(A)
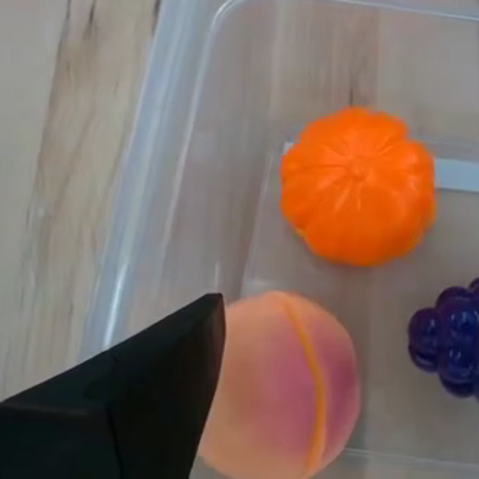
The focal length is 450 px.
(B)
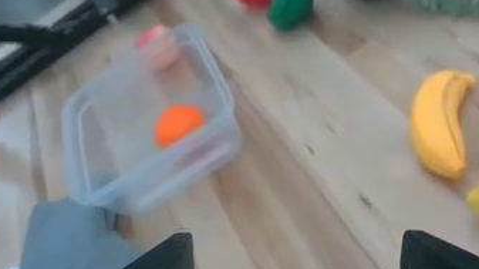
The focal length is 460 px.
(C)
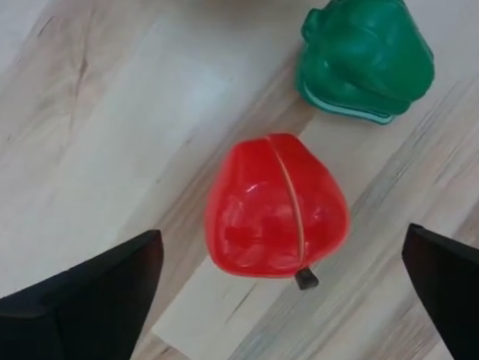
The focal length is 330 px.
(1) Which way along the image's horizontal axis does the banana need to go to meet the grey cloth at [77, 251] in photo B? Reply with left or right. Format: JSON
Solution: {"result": "left"}
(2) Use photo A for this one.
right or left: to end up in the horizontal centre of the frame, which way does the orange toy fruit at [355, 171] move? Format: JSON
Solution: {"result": "left"}
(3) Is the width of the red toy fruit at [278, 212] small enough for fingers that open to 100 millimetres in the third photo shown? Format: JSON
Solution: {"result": true}
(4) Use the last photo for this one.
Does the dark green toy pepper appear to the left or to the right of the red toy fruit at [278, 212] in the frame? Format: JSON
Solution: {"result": "right"}
